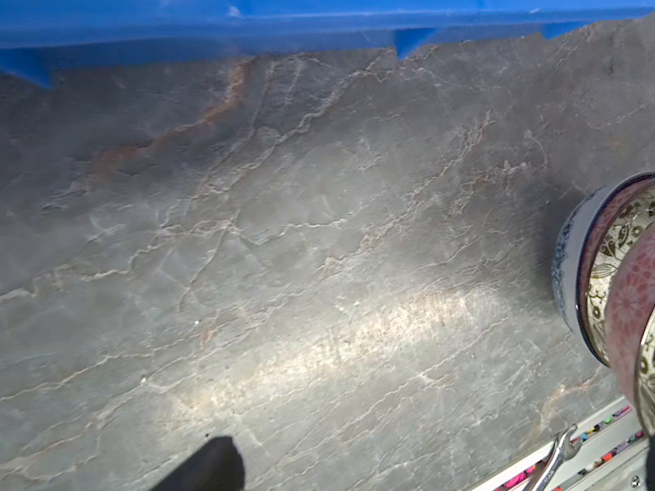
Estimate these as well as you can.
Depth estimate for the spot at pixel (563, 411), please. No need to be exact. ~0.28 meters
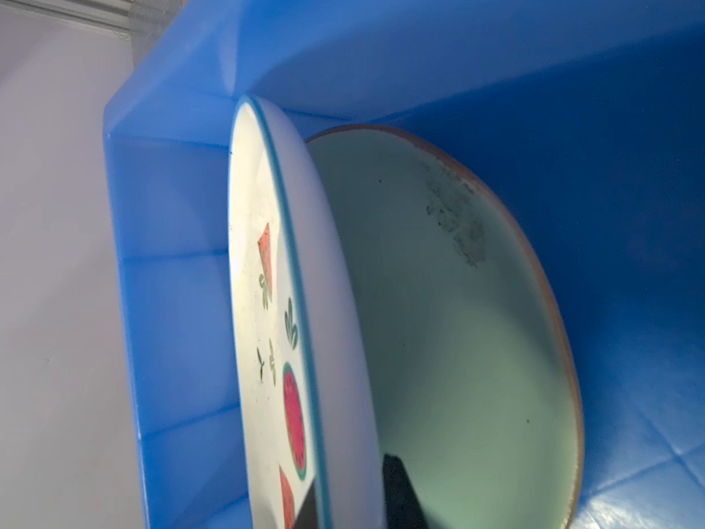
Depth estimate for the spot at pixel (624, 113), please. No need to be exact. ~0.11 meters
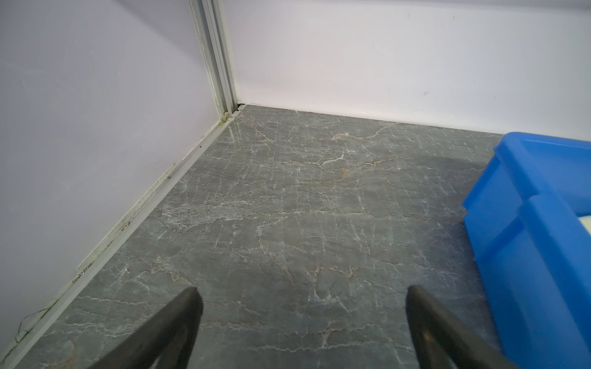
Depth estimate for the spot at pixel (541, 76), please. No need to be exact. ~0.33 meters
